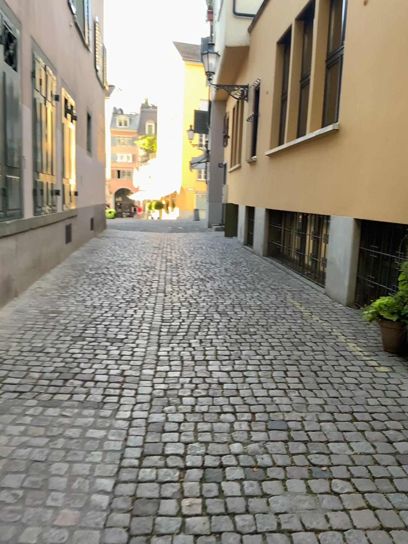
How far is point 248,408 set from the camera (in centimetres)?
273

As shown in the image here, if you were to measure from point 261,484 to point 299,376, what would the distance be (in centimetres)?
129

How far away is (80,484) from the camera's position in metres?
1.98

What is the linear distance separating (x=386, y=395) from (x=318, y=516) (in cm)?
131

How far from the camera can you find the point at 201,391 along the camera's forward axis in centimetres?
297

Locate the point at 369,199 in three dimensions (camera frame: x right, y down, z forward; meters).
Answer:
(1.73, -0.69, 4.74)

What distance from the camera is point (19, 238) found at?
4996 millimetres

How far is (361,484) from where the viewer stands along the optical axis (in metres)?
2.01

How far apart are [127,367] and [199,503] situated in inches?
61.4

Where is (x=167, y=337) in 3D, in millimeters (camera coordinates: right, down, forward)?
(-312, 636, 4031)

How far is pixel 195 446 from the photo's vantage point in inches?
90.9

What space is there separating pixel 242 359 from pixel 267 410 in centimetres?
84

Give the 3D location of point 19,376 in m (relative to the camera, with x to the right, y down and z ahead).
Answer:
(-1.24, 0.74, 3.07)

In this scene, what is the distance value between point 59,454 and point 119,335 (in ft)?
6.16

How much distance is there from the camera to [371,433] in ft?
8.01

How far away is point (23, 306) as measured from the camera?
4723mm

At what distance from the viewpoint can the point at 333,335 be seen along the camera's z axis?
411cm

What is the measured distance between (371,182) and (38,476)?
4076 mm
